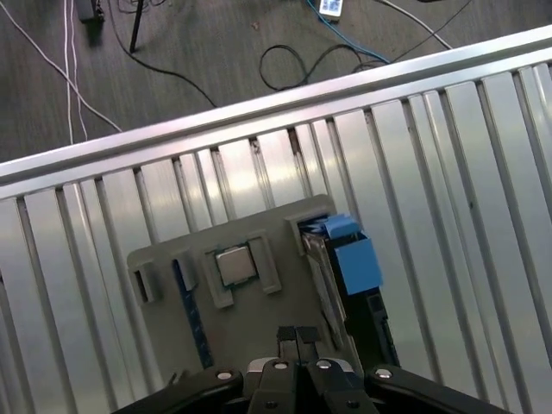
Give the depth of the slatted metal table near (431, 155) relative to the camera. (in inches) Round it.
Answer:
Looks like 14 in.
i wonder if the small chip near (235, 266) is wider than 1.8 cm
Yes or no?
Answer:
Yes
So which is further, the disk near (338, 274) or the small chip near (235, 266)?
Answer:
The small chip, by depth.
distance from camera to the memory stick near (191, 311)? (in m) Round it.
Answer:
0.31 m or so.
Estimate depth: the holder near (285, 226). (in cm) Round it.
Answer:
The depth is 33 cm.
